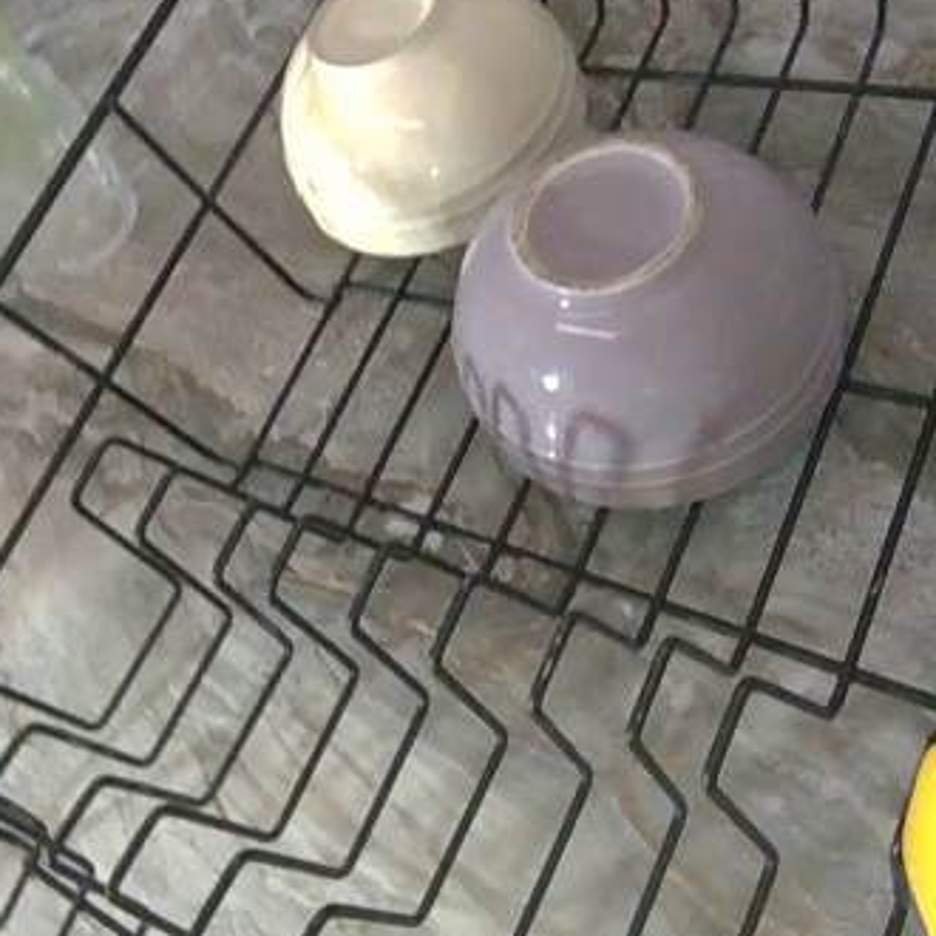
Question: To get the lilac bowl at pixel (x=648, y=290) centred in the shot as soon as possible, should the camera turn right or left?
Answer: right

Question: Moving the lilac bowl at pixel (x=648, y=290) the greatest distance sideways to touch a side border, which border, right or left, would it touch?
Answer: left

